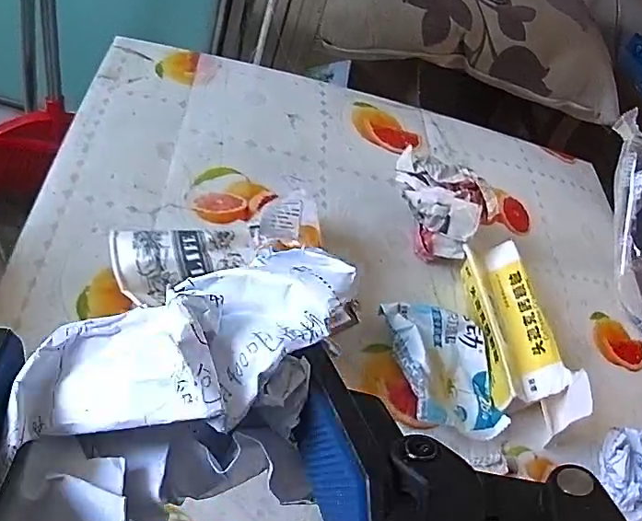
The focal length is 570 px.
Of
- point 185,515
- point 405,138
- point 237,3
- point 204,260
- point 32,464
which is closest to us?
point 32,464

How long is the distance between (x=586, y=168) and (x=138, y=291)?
1.716 feet

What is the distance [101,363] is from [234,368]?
24 mm

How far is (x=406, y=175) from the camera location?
0.420m

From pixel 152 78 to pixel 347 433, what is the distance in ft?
1.429

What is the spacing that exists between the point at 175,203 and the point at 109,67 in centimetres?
16.5

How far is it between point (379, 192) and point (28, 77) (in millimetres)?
602

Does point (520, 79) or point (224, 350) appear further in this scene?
point (520, 79)

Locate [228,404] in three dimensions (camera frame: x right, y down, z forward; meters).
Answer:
(-0.015, 0.025, 0.097)

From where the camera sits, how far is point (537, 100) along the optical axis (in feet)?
2.574

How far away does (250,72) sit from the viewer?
500 mm

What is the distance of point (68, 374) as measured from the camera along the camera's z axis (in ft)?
0.293

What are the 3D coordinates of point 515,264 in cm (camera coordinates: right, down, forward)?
(14.6, 0.6, 40.4)

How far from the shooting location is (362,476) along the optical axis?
80 millimetres

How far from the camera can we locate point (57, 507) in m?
0.081

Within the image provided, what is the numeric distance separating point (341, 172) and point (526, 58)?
454mm

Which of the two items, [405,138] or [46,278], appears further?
[405,138]

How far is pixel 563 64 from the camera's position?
0.746 meters

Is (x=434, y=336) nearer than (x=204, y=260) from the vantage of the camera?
No

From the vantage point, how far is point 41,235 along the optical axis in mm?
330

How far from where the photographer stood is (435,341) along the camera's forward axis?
37.4cm

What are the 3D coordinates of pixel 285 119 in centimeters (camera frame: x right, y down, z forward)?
(-2.8, -11.9, 47.2)

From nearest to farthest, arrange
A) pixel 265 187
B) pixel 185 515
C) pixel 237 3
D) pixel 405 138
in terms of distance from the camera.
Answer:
pixel 185 515
pixel 265 187
pixel 405 138
pixel 237 3
